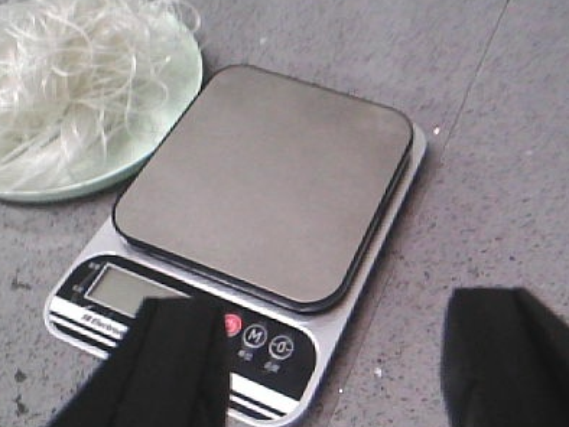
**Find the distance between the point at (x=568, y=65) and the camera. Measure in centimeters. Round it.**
49

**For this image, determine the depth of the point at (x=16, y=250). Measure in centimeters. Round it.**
42

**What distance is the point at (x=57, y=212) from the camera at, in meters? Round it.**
0.44

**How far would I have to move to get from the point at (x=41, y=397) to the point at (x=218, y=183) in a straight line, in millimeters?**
139

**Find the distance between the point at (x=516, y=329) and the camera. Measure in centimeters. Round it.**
10

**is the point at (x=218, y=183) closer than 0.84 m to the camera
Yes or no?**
Yes

